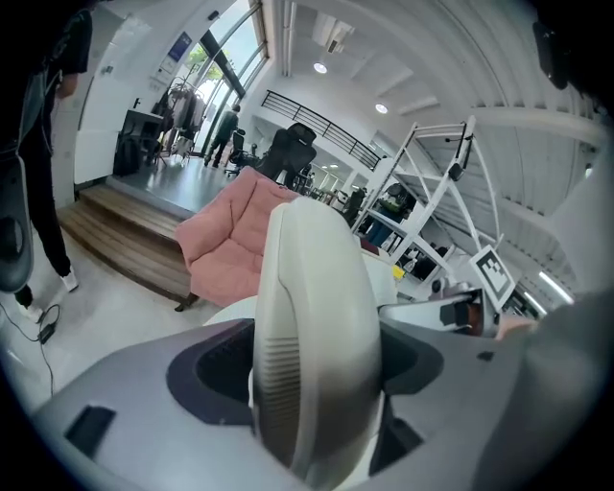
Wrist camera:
<question>Locate a pink armchair and estimate the distance from the camera (metres).</question>
<answer>(230, 230), 0.83 m</answer>
<question>Estimate the distance between the camera and the spot at (334, 181). (Unit: metres)</question>
<answer>6.34</answer>
<question>The spot at (407, 183) from the spot at (366, 151), distance? (Unit: metres)</question>
<answer>6.19</answer>
